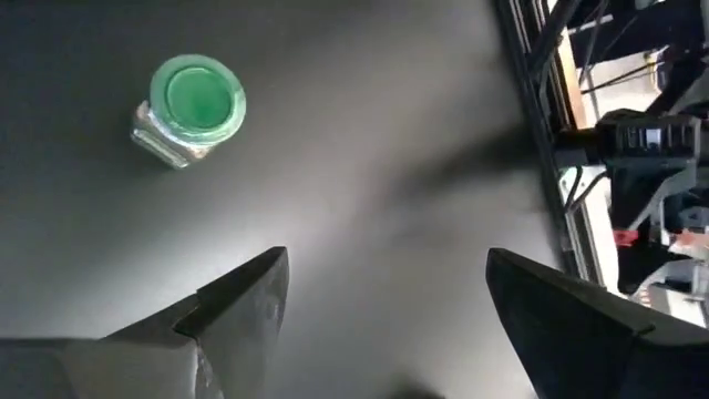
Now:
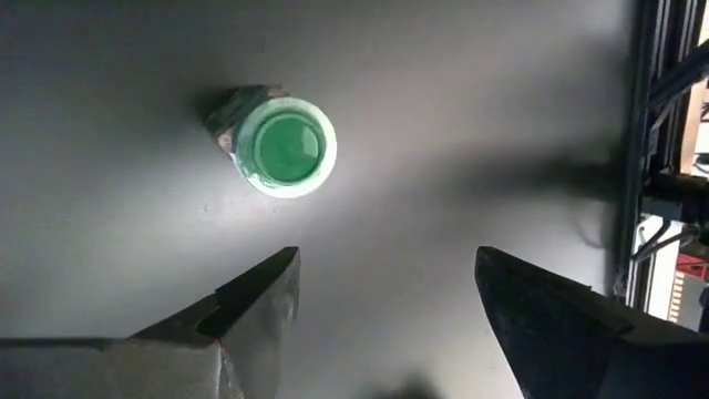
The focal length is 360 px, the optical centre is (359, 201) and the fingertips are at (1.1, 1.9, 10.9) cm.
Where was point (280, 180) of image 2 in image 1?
[196, 126]
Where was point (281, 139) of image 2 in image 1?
[191, 90]
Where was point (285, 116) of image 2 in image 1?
[191, 70]
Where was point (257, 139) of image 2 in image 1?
[168, 92]
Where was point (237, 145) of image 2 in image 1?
[151, 99]
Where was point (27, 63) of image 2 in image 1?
out of view
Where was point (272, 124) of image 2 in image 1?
[180, 77]
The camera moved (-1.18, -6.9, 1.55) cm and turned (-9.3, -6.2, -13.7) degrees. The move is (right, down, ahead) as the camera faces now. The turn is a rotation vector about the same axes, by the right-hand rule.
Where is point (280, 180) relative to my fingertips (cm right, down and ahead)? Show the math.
Match in image 1: (196, 126)
Lens distortion: small
With the camera's turn undone = (196, 126) rotated by (9.3, 6.2, 13.7) degrees = (262, 34)
Parallax in y = 34 - 180 = -146 px
Pixels from centre = 34 - 201 = -167 px
Depth = (focal length * move down - pixels from centre * move ahead) / parallax = (360 * (-6.9) - (-167) * 1.55) / (-146) = (-2484 - (-258.85)) / (-146) = -2225.15 / (-146) = 15.2 cm
Right of the camera = (x - centre x) * depth / focal length = (280 - 359) * 15.2 / 360 = -3.3 cm
Down from the camera = (y - centre y) * depth / focal length = (180 - 201) * 15.2 / 360 = -0.9 cm
Offset = (right, down, depth) - fingertips = (-3.3, -0.9, 15.2) - (1.1, 1.9, 10.9) = (-4.4, -2.8, 4.3) cm
Between the fingers? no
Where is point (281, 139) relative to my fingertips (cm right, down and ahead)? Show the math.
Match in image 1: (191, 90)
Lens distortion: small
With the camera's turn undone = (191, 90) rotated by (9.3, 6.2, 13.7) degrees = (264, -6)
Parallax in y = -6 - 139 = -145 px
Pixels from centre = -6 - 201 = -207 px
Depth = (focal length * move down - pixels from centre * move ahead) / parallax = (360 * (-6.9) - (-207) * 1.55) / (-145) = (-2484 - (-320.85)) / (-145) = -2163.15 / (-145) = 14.9 cm
Right of the camera = (x - centre x) * depth / focal length = (281 - 359) * 14.9 / 360 = -3.2 cm
Down from the camera = (y - centre y) * depth / focal length = (139 - 201) * 14.9 / 360 = -2.6 cm
Offset = (right, down, depth) - fingertips = (-3.2, -2.6, 14.9) - (1.1, 1.9, 10.9) = (-4.3, -4.5, 4.0) cm
Between the fingers? no
